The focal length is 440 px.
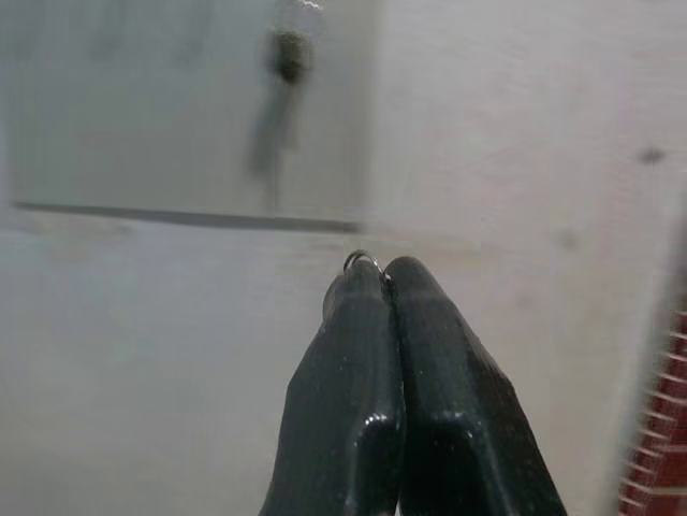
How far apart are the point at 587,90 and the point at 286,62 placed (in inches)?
8.76

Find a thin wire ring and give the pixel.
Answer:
[361,256]

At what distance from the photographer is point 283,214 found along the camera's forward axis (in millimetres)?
350

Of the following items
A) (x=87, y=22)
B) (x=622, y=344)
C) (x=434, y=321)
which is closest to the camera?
(x=434, y=321)

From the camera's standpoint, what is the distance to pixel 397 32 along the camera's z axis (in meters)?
0.309

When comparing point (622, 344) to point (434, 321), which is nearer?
point (434, 321)

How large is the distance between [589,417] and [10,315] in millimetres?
534

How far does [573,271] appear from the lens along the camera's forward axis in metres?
0.362

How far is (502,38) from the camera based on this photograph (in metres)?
0.313

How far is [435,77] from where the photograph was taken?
1.049 ft

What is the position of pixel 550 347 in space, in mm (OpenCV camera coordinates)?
(180, 84, 382)

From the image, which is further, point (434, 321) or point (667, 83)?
point (667, 83)

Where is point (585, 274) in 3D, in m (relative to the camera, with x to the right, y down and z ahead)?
(0.200, 0.019, 0.362)

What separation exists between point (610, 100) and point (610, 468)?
33.6 cm

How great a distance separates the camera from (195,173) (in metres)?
0.342

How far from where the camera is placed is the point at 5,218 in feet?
1.191

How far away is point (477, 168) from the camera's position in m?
0.339

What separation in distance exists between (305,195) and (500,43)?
18.0cm
